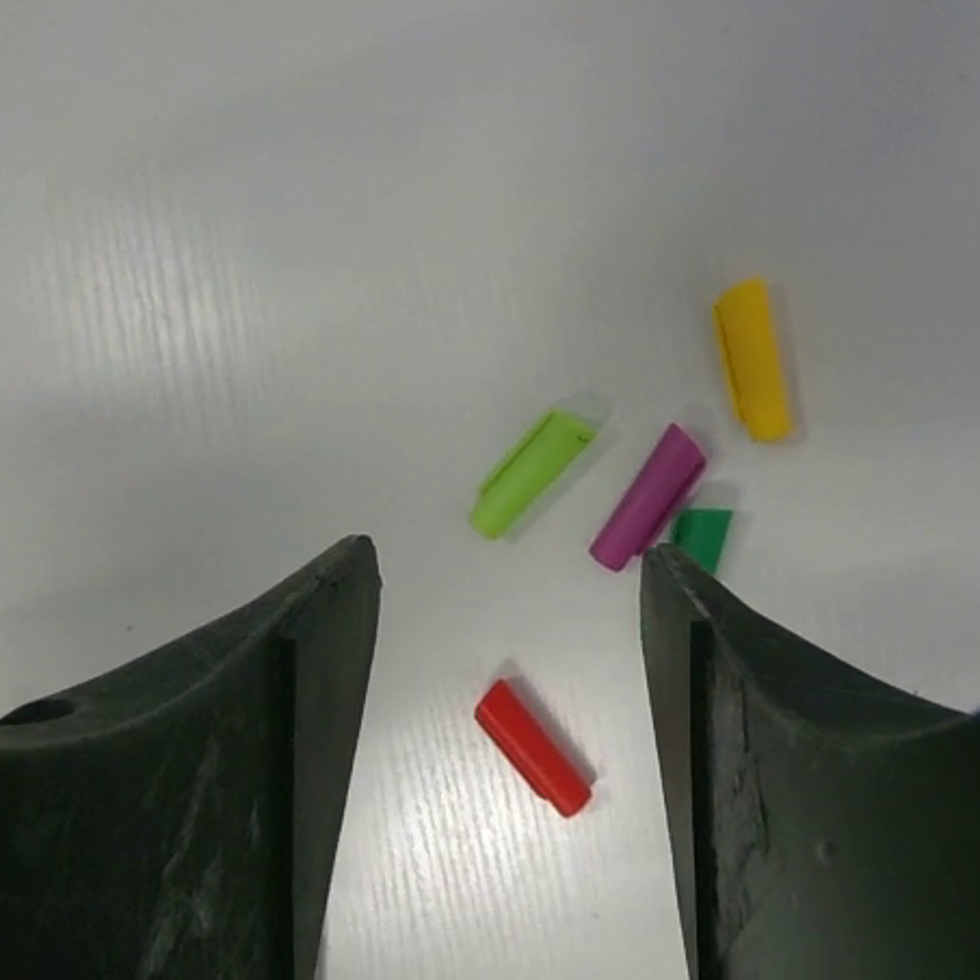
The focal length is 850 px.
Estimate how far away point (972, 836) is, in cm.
4.3
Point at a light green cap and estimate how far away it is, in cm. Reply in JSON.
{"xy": [561, 433], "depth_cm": 22.8}
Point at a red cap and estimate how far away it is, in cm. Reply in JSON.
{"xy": [505, 714], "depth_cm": 23.5}
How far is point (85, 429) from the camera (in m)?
0.26
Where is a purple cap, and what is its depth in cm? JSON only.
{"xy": [671, 470], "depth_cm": 22.3}
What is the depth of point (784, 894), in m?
0.07
